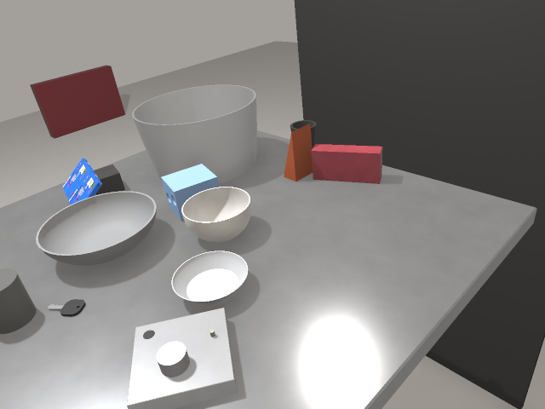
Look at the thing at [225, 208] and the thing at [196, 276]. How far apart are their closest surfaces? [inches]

about 1.3in

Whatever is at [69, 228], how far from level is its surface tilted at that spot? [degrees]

about 48 degrees

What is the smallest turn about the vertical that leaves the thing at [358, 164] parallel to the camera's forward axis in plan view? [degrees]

about 66 degrees

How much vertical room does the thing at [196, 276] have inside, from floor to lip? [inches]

about 0.7in

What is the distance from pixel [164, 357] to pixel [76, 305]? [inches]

about 7.7in

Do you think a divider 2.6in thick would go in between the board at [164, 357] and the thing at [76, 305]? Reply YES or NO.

YES

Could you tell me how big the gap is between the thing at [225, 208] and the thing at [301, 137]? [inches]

about 5.3in

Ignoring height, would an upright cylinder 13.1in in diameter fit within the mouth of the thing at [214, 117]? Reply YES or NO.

NO

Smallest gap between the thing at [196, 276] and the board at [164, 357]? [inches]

about 0.4in

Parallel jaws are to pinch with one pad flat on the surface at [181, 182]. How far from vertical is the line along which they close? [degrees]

about 0 degrees

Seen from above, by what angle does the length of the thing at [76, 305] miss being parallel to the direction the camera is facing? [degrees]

about 78 degrees

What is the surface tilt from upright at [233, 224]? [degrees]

about 7 degrees

